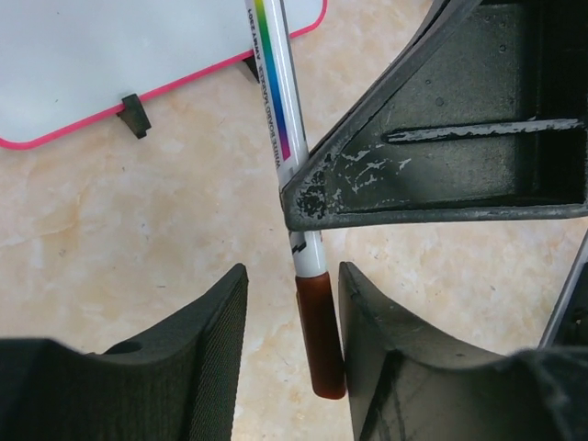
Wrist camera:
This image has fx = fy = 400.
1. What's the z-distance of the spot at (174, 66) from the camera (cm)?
35.4
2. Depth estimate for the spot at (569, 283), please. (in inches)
19.7
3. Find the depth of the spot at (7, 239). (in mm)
310
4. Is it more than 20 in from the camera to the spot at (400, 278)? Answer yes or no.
no
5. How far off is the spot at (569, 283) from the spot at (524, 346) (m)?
0.117
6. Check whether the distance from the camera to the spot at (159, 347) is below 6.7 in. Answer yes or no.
yes
